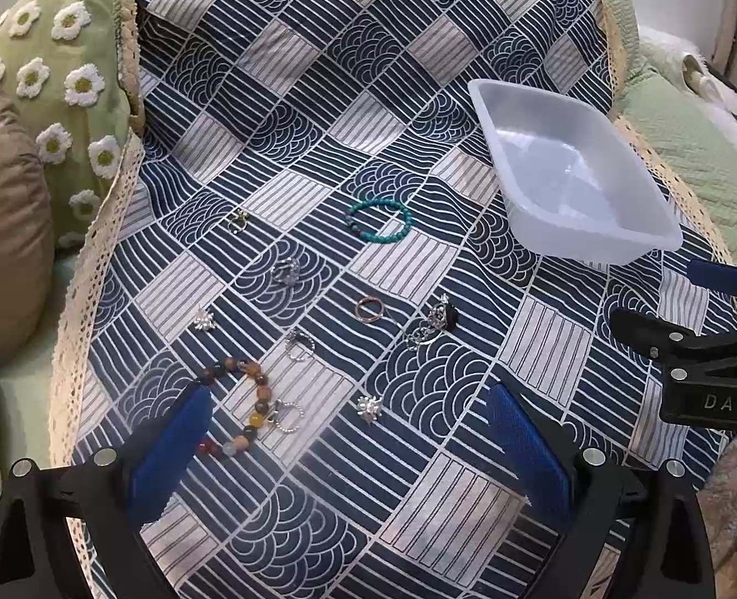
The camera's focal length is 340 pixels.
1. Compute the depth difference, the surface at x=69, y=155 minus the surface at x=460, y=548. Report lengths in millimeters. Number only.
54
2. what is distance of the surface at x=362, y=388 to the camera
Report lengths in millimeters. Number only.
233
3. what depth is the surface at x=316, y=496 at
Report lengths in millimeters. Number only.
193
4. Please determine how far apart the surface at x=460, y=548 and the surface at x=69, y=155 are. Report lengths in millimeters. Number only.
484
5. Depth reading at the surface at x=603, y=411 (millimeters)? Number only.
215
